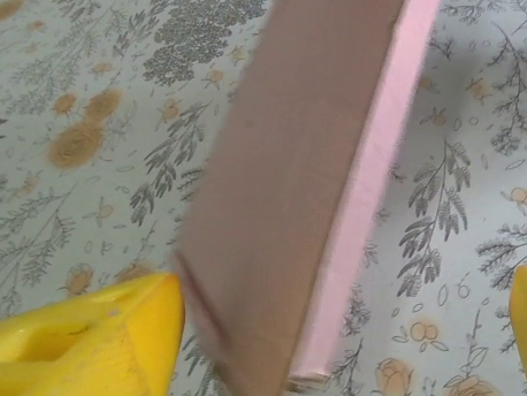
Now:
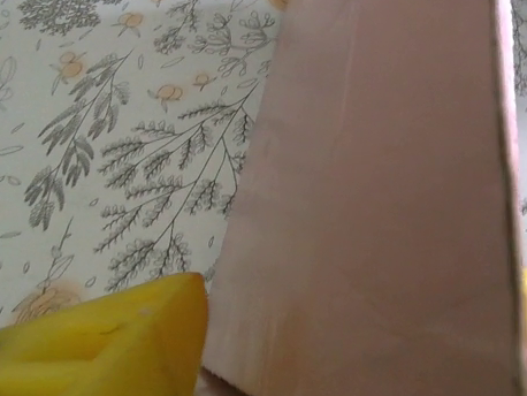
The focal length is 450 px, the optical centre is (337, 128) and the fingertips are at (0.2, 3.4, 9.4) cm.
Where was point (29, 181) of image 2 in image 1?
[134, 191]
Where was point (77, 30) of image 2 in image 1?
[178, 83]
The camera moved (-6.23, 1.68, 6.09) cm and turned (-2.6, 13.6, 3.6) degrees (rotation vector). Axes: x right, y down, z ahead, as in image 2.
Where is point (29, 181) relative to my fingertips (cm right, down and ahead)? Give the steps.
Same point in image 1: (134, 191)
Lens distortion: small
With the camera's turn undone = (134, 191) rotated by (2.6, -13.6, -3.6) degrees = (-6, 196)
Shift in x = -6 − 29 = -35 px
Pixels from centre = -6 − 337 = -343 px
Depth = (focal length × move right − pixels from centre × move ahead) ÷ shift = (450 × (-6.23) − (-343) × 6.09) ÷ (-35) = (-2803.5 − (-2088.87)) ÷ (-35) = -714.63 ÷ (-35) = 20.4 cm
Right of the camera ≈ -14.2 cm
Down from the camera ≈ 2.4 cm
From the fingertips = (right, down, depth) − fingertips = (-14.2, 2.4, 20.4) − (0.2, 3.4, 9.4) = (-14.4, -1.0, 11.0) cm
Between the fingers? no
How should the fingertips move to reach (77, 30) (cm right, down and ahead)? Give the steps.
Same point in image 1: (178, 83)
Lens distortion: small
With the camera's turn undone = (178, 83) rotated by (2.6, -13.6, -3.6) degrees = (39, 70)
Shift in y = 70 − 30 = 40 px
Pixels from centre = 70 − 128 = -58 px
Depth = (focal length × move down − pixels from centre × move ahead) ÷ shift = (450 × 1.68 − (-58) × 6.09) ÷ 40 = (756 − (-353.22)) ÷ 40 = 1109.22 ÷ 40 = 27.7 cm
Right of the camera ≈ -16.2 cm
Down from the camera ≈ -6.1 cm
From the fingertips = (right, down, depth) − fingertips = (-16.2, -6.1, 27.7) − (0.2, 3.4, 9.4) = (-16.4, -9.5, 18.3) cm
Between the fingers? no
